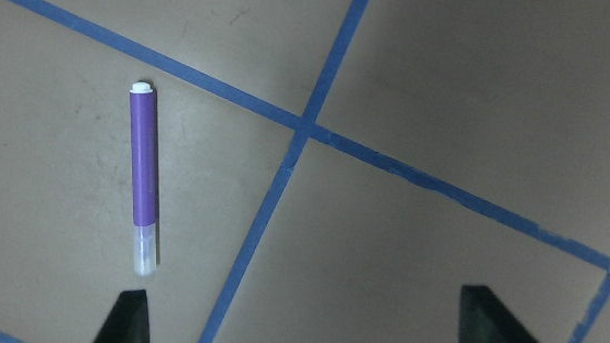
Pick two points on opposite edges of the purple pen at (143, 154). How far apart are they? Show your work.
Real span ≈ 13.7 cm
Endpoints: (142, 82), (147, 274)
Apparent span = sqrt((147 - 142)^2 + (274 - 82)^2) = 192 px
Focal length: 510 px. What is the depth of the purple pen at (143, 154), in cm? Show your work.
Distance from the camera = focal length * real span / apparent span = 510 * 13.7 / 192 = 36.4 cm
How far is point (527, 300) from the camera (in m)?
0.362
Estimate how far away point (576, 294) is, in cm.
36.0
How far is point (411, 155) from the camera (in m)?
0.350
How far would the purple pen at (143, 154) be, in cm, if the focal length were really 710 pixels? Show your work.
Distance from the camera = focal length * real span / apparent span = 710 * 13.7 / 192 = 50.7 cm
